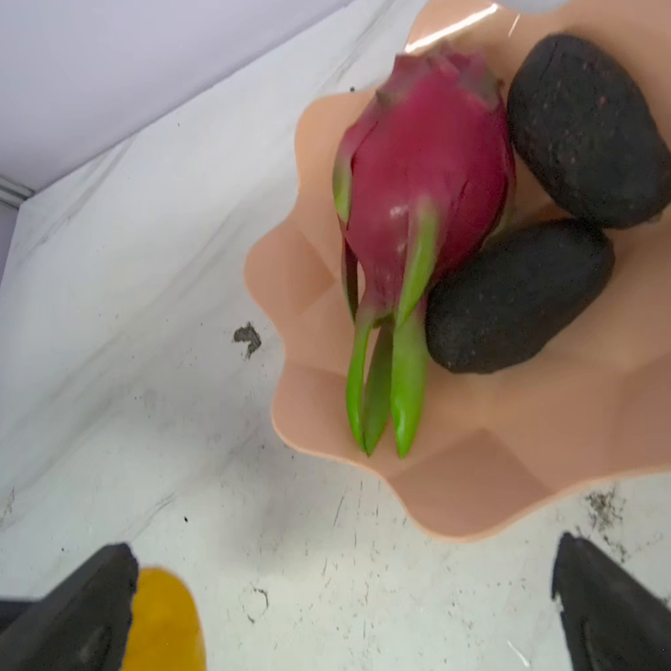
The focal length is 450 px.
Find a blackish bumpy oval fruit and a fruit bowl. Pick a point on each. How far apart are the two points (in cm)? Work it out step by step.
Blackish bumpy oval fruit: pixel (588, 142), depth ≈ 18.4 cm
Fruit bowl: pixel (642, 394), depth ≈ 17.5 cm
Difference in the image plane ≈ 9.6 cm
Depth difference = 18.4 - 17.5 = 0.9 cm
Straight-line distance = sqrt(difference in the image plane^2 + depth difference^2) = sqrt(9.6^2 + 0.9^2) = 9.6 cm
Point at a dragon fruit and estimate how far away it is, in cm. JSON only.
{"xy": [424, 167], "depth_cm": 19.8}
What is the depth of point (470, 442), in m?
0.213
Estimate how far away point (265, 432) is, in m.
0.325
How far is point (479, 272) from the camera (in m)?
0.212
